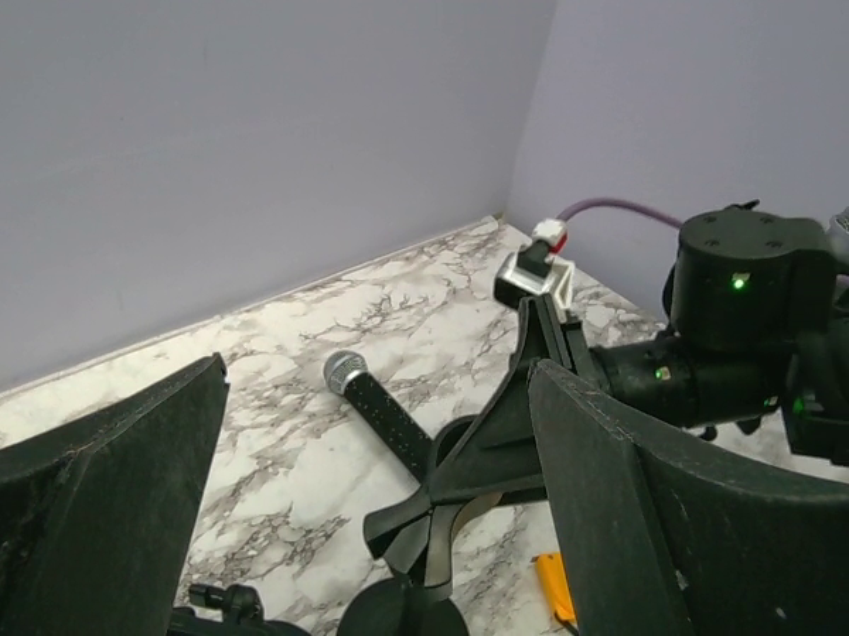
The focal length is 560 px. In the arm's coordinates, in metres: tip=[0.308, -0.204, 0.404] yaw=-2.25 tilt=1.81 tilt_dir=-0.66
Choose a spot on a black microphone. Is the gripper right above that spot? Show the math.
Black microphone: at (387, 419)
Where the gripper would land: below the picture
Gap right in the picture ≈ 0.030 m
Gap up in the picture ≈ 0.285 m
Picture right, in the arm's axes = (cos(yaw), sin(yaw)) = (cos(-2.25), sin(-2.25)) = (-0.628, -0.778)
Picture up, in the arm's axes = (-sin(yaw), cos(yaw)) = (0.778, -0.628)
Move = gap right · picture right + gap up · picture up = 0.030 · (-0.628, -0.778) + 0.285 · (0.778, -0.628) = (0.203, -0.202) m
New position = tip + move = (0.308, -0.204) + (0.203, -0.202) = (0.511, -0.406) m
Distance to move = √(0.203² + (-0.202)²) = 0.286 m
Lined up (within 0.02 m)? 0.286 ≥ 0.02, so no
